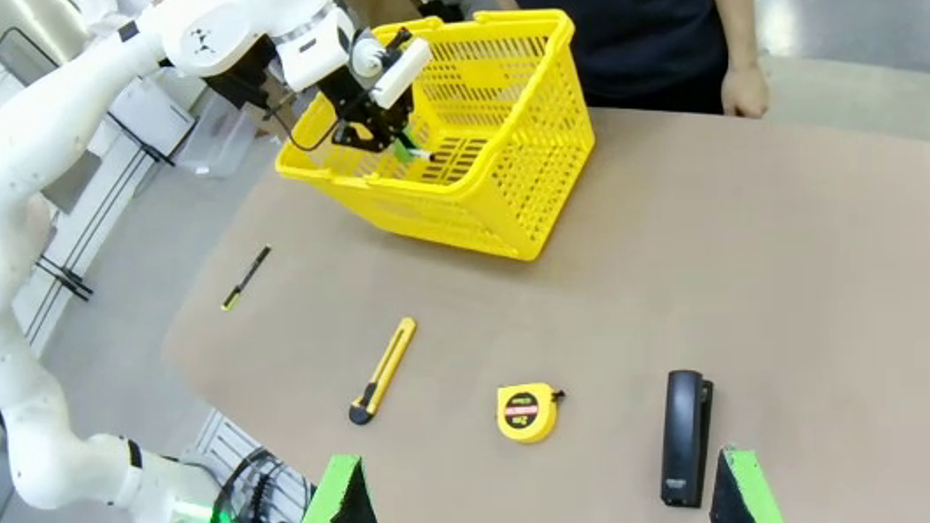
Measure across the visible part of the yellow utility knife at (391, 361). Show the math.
True size ~ 14.3 cm
Opposite edges: (355, 423), (415, 322)
Size in pixels = sqrt((415 - 355)**2 + (423 - 322)**2) = 117 px
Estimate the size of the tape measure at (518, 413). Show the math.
True size ~ 6.1 cm
Opposite edges: (497, 413), (557, 413)
Size in pixels = 557 - 497 = 60 px
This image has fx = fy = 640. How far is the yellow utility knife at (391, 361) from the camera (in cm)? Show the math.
Depth = focal length * true size / size in pixels = 640 * 14.3 / 117 = 78.2 cm
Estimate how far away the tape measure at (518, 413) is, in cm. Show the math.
Depth = focal length * true size / size in pixels = 640 * 6.1 / 60 = 65.1 cm
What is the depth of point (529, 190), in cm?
68.2
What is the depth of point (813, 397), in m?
0.526
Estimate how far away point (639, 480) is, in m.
0.560
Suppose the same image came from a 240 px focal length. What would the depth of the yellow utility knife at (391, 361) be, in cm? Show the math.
Depth = focal length * true size / size in pixels = 240 * 14.3 / 117 = 29.3 cm
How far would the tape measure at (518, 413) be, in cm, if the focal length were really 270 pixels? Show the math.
Depth = focal length * true size / size in pixels = 270 * 6.1 / 60 = 27.4 cm
